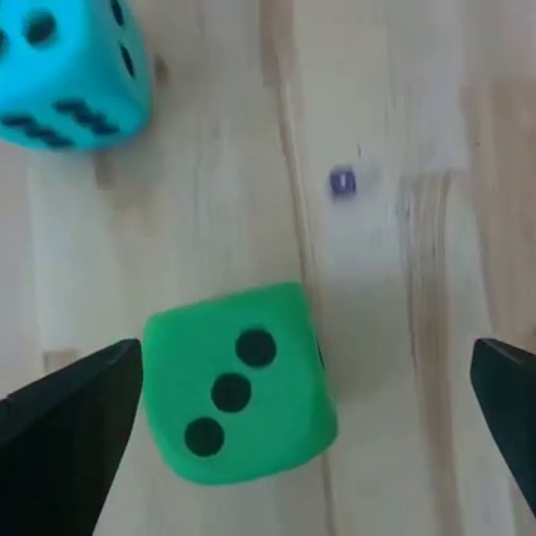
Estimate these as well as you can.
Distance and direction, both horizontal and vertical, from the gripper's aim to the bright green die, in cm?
2.1 centimetres left, 6.5 centimetres down
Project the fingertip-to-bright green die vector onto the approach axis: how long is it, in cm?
7.0 centimetres
